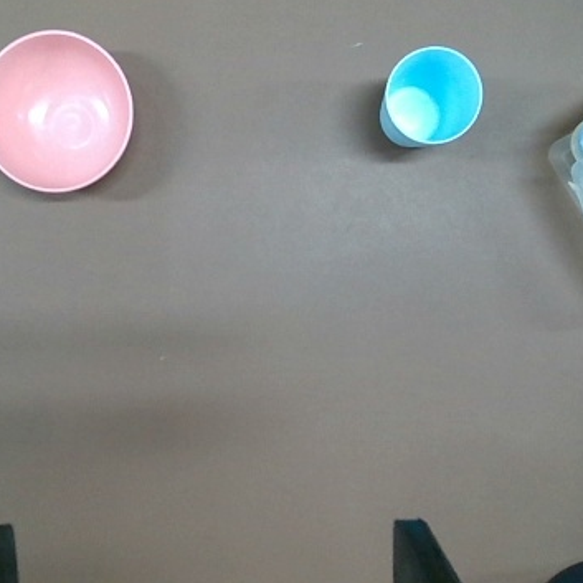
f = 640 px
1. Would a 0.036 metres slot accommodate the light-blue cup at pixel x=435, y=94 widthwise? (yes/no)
no
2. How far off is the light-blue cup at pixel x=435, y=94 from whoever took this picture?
About 56.6 centimetres from the camera.
